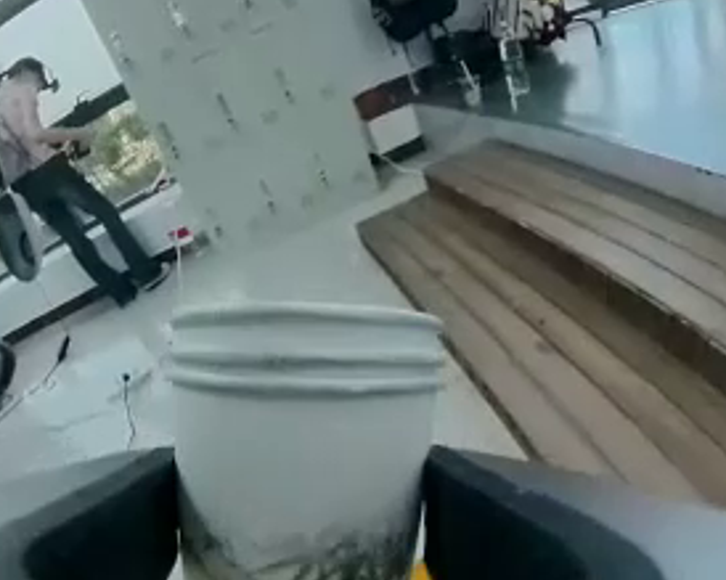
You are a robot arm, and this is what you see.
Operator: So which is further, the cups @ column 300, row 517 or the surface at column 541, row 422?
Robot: The surface at column 541, row 422.
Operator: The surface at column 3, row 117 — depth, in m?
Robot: 1.33 m.
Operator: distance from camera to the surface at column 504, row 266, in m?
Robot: 1.13 m.
